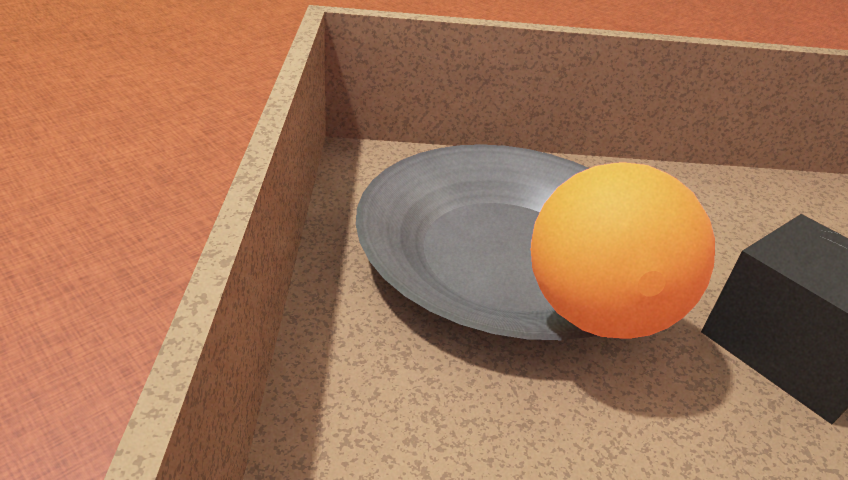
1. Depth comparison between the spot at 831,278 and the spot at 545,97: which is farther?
spot at 545,97
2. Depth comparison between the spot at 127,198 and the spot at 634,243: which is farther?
spot at 127,198
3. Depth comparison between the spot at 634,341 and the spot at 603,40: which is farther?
spot at 603,40
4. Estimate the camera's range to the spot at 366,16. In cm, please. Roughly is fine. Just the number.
32
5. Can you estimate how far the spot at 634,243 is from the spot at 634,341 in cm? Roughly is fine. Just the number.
8
